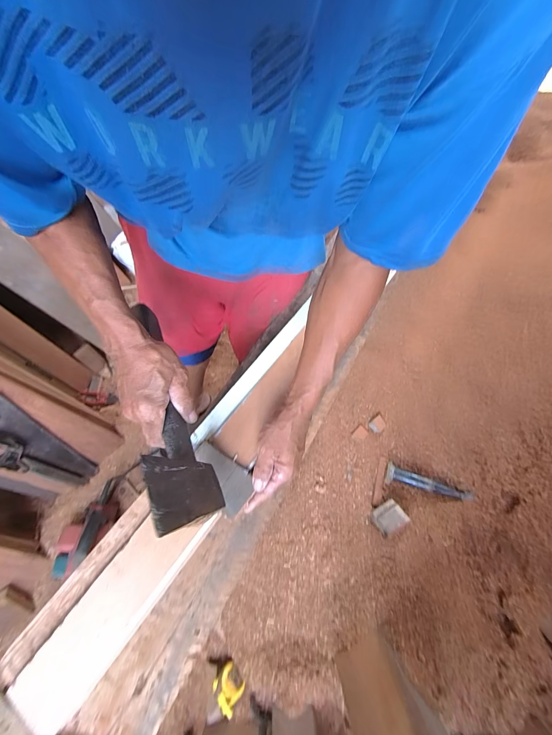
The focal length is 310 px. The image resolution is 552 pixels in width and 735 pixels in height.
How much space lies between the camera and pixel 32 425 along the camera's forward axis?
2.610 ft

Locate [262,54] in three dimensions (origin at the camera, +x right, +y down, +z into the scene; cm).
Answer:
(-0.8, -18.2, 17.8)

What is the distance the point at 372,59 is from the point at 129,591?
0.548 m

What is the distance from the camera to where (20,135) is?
0.228 metres

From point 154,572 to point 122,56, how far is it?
0.487 metres

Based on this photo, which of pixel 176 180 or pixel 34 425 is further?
pixel 34 425

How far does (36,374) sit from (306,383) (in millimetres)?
1032

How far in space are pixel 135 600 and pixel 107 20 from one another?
516mm

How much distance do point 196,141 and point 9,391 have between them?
820 millimetres

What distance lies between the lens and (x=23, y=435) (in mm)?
780

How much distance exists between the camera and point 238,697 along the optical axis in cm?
61.4

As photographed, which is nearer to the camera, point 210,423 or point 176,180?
point 176,180

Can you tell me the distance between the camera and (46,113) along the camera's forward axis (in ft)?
0.693

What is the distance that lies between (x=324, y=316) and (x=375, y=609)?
56.0 cm

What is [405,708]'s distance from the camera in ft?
1.355

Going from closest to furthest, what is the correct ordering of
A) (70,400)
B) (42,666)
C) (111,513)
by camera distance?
(42,666) → (111,513) → (70,400)

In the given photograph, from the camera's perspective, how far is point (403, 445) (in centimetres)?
72.5

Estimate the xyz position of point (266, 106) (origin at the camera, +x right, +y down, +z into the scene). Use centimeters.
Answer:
(-0.7, -17.3, 20.3)

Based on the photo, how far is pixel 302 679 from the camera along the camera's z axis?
1.894 ft

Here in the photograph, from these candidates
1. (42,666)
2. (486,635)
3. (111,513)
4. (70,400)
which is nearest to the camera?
(42,666)

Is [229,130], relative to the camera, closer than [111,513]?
Yes

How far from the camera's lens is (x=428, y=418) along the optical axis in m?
0.732

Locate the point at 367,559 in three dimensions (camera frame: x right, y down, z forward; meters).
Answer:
(0.190, 0.398, 0.635)
